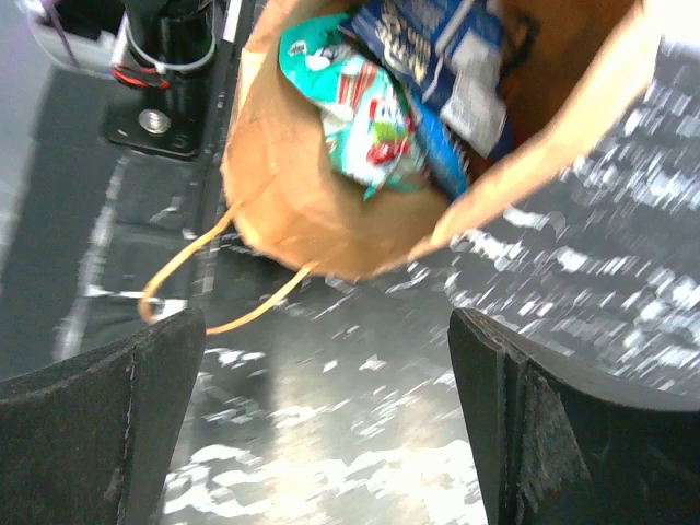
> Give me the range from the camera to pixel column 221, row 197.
roughly 33.6 cm
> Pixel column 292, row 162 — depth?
roughly 30.8 cm
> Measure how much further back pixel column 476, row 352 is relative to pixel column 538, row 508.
roughly 3.4 cm
